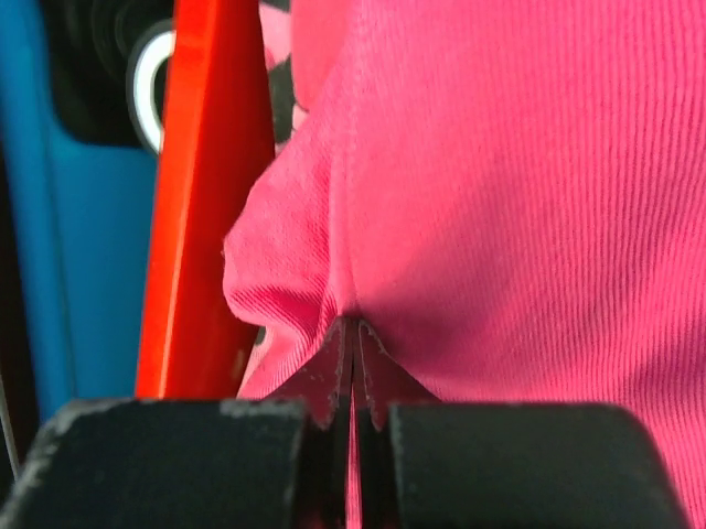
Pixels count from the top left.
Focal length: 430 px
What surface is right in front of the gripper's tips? Pink ribbed fabric is right in front of the tips.
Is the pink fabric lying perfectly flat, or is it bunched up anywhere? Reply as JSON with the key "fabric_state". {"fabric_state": "bunched up in places"}
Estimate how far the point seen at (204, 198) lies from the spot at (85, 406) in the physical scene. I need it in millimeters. 103 mm
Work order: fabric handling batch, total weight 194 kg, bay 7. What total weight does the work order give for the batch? 194 kg
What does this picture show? It is a close-up of a dark two-jawed gripper with its tips against bright pink ribbed fabric, beside a glossy red-orange object and a blue and black one.
